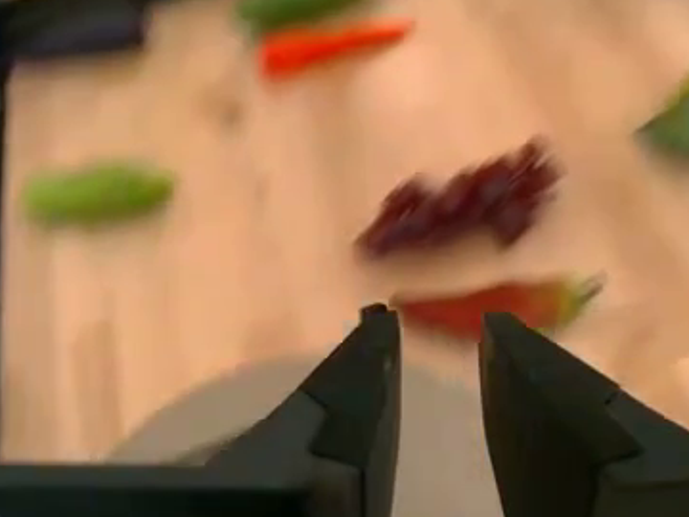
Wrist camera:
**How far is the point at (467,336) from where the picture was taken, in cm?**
43.0 cm.

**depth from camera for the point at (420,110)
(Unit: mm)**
548 mm.

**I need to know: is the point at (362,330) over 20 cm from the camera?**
Nope.

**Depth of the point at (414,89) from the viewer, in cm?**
56.1 cm.

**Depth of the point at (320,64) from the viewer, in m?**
0.595 m.

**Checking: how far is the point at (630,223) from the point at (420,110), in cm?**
20.5 cm.

